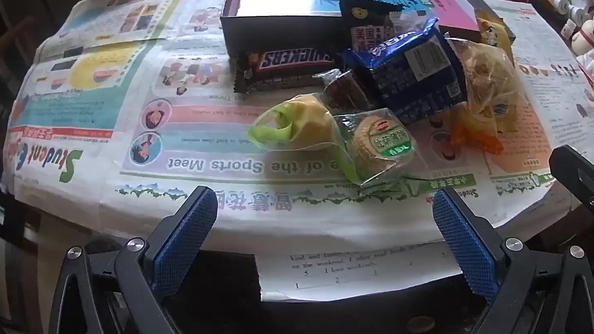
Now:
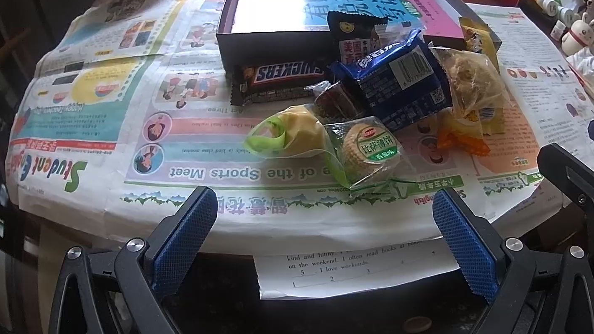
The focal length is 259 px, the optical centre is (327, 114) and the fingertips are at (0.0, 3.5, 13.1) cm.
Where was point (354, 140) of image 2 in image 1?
[366, 133]
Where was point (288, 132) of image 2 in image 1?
[295, 123]
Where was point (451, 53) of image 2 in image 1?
[468, 45]
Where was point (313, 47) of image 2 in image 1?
[323, 33]
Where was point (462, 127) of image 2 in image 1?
[476, 124]
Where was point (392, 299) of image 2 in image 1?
[399, 302]
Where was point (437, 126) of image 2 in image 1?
[450, 121]
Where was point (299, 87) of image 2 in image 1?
[307, 75]
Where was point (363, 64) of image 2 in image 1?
[376, 52]
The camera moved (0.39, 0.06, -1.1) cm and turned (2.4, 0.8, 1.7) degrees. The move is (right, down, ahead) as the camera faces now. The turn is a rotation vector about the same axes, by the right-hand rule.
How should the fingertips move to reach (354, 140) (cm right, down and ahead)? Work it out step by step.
Match in image 1: (366, 133)
Lens distortion: small
With the camera's turn undone = (366, 133) rotated by (-2.4, -0.8, -1.7) degrees = (363, 143)
Disparity in x = 363 - 354 = 9 px, too small to triangulate
Depth by eye ~ 15.3 cm
Right of the camera = (x - centre x) * depth / focal length = (354 - 327) * 15.3 / 259 = 1.6 cm
Down from the camera = (y - centre y) * depth / focal length = (140 - 114) * 15.3 / 259 = 1.5 cm
From the fingertips = (right, down, depth) - fingertips = (1.6, 1.5, 15.3) - (0.0, 3.5, 13.1) = (1.6, -2.0, 2.2) cm
Is that point where the fingertips would close? no
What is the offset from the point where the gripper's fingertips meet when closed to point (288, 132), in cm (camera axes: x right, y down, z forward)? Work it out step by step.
Match in image 1: (295, 123)
Lens distortion: small
With the camera's turn undone = (295, 123) rotated by (-2.4, -0.8, -1.7) degrees = (292, 135)
Disparity in x = 292 - 288 = 4 px, too small to triangulate
Depth by eye ~ 15.1 cm
Right of the camera = (x - centre x) * depth / focal length = (288 - 327) * 15.1 / 259 = -2.3 cm
Down from the camera = (y - centre y) * depth / focal length = (132 - 114) * 15.1 / 259 = 1.0 cm
From the fingertips = (right, down, depth) - fingertips = (-2.3, 1.0, 15.1) - (0.0, 3.5, 13.1) = (-2.3, -2.5, 2.0) cm
Is that point where the fingertips would close? no
